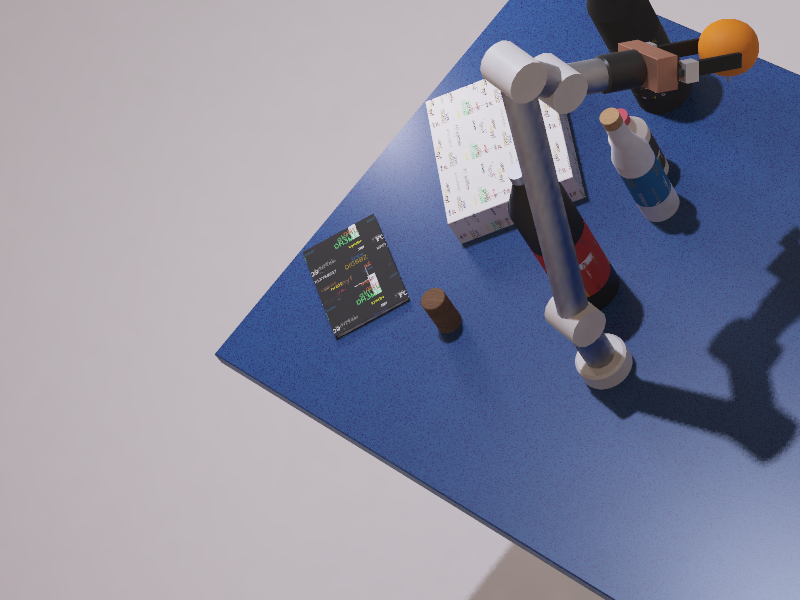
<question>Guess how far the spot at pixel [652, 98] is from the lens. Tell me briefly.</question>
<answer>Somewhere near 13.5ft.</answer>
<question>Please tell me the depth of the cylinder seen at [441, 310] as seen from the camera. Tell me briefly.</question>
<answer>About 13.2ft from the camera.</answer>
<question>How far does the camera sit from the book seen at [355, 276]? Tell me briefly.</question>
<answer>Depth: 13.8ft.</answer>
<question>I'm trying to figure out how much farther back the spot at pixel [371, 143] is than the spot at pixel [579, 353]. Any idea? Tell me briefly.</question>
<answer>Just about 5.6ft.</answer>
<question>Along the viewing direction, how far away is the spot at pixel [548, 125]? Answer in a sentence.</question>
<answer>The spot at pixel [548, 125] sits about 13.6ft away.</answer>
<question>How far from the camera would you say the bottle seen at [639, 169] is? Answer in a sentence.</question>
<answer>I'd estimate 12.9ft.</answer>
